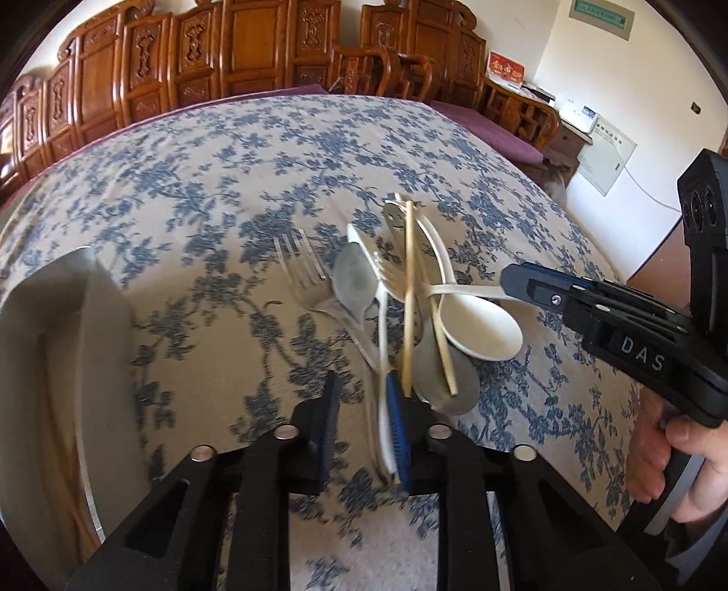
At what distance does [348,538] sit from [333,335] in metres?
0.113

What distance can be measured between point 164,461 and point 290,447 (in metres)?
0.098

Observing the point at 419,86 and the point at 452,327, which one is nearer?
the point at 452,327

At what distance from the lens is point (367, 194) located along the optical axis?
25.1cm

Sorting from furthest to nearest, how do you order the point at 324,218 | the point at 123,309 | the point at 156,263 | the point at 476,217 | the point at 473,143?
the point at 473,143 → the point at 476,217 → the point at 324,218 → the point at 156,263 → the point at 123,309

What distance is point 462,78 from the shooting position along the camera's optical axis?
100.8 centimetres

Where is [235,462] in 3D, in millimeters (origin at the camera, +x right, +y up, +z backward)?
(-38, -45, -68)

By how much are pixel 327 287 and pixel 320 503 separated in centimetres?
12.9

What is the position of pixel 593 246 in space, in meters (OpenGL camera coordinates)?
(0.343, 0.094, -0.306)

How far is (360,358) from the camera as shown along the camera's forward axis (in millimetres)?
158

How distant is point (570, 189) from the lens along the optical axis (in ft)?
4.204

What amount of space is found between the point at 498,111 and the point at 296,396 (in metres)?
1.548

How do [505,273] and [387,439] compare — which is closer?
[387,439]

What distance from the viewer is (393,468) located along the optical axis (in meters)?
0.122

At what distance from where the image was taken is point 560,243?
11.01 inches

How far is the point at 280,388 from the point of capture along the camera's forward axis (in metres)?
0.140

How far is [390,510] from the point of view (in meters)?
0.112

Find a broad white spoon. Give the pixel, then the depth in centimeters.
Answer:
(482, 330), 16.8 centimeters
